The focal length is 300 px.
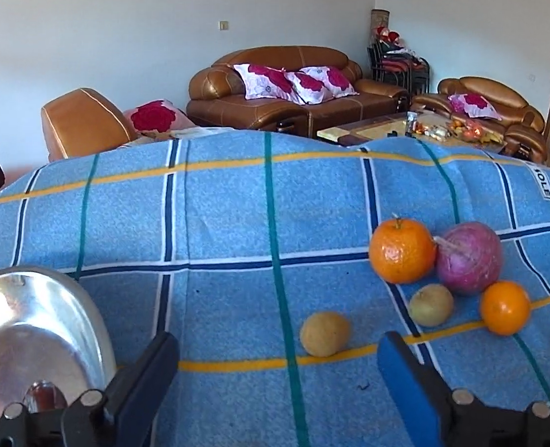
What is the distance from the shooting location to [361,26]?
3.34 m

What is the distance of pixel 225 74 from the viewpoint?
2.15 meters

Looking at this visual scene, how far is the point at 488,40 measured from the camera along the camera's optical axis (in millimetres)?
2481

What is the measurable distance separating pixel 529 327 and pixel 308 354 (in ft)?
0.54

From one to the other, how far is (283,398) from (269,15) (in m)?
3.19

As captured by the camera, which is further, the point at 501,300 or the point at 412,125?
the point at 412,125

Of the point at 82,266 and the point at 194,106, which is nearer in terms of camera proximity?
the point at 82,266

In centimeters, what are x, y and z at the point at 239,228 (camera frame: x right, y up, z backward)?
(-2.6, -0.4, -21.9)

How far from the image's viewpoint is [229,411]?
12.6 centimetres

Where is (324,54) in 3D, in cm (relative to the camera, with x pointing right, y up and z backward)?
(51.7, 181.6, -284.3)

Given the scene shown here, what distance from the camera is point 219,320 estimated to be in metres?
0.17

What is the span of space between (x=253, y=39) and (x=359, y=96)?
3.750 feet

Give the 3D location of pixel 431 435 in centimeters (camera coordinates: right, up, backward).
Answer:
(4.1, -5.4, -5.6)

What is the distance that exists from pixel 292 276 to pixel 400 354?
120mm

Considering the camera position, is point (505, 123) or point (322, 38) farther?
point (322, 38)

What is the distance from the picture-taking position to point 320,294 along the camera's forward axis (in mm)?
190

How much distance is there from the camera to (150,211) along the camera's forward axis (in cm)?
21.9

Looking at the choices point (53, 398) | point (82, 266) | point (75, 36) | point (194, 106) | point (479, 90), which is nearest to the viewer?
point (53, 398)

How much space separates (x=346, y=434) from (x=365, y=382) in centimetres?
3.2

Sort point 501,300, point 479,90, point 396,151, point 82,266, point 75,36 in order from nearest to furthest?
point 501,300 → point 82,266 → point 396,151 → point 75,36 → point 479,90

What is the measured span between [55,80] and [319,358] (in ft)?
7.78

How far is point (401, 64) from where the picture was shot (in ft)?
10.08

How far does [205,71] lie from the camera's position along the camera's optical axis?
7.291 feet
